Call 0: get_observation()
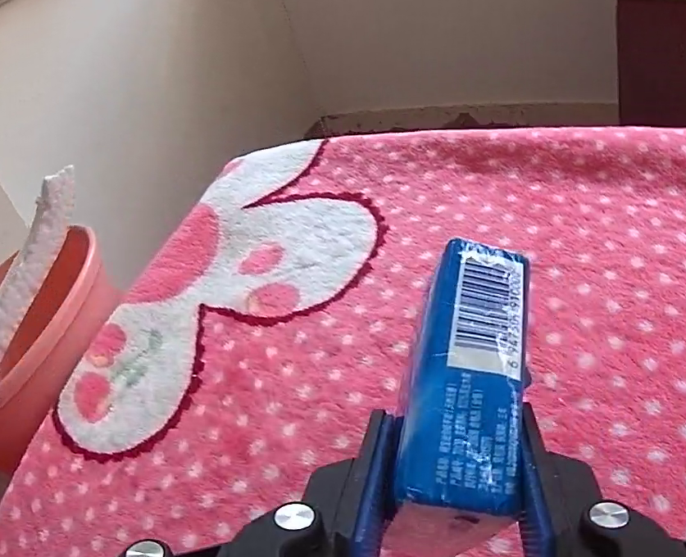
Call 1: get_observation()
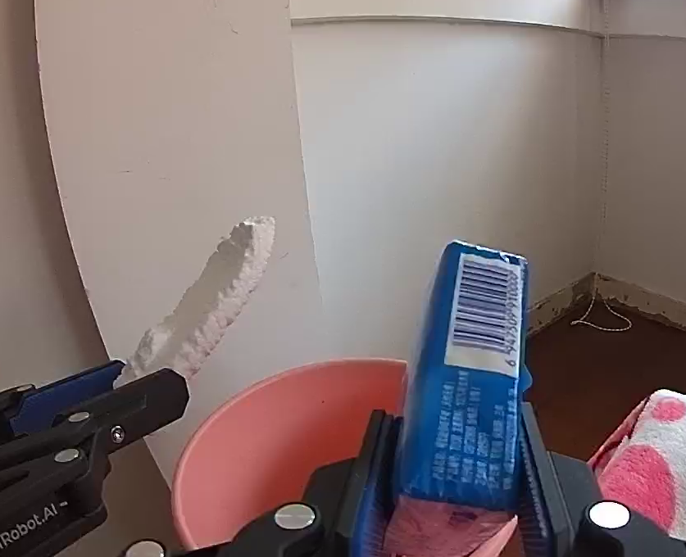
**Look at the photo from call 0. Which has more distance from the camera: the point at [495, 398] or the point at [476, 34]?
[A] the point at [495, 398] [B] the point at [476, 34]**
[B] the point at [476, 34]

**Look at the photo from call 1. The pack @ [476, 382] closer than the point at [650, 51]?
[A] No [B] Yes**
[B] Yes

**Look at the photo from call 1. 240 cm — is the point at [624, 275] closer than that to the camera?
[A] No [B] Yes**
[B] Yes

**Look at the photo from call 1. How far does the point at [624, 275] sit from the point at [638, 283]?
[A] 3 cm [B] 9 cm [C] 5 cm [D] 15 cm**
[C] 5 cm

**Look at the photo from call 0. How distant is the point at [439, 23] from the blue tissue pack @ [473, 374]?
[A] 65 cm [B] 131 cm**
[B] 131 cm

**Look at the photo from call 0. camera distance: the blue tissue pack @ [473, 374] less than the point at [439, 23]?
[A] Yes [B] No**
[A] Yes

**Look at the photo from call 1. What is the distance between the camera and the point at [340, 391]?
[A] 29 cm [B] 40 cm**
[B] 40 cm

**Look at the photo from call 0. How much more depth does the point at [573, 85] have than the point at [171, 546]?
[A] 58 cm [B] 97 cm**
[B] 97 cm

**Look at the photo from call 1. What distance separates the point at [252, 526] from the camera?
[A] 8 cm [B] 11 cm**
[A] 8 cm

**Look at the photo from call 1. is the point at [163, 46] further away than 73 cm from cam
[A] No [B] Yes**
[A] No

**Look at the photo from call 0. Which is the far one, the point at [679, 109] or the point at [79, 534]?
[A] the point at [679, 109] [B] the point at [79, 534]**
[A] the point at [679, 109]

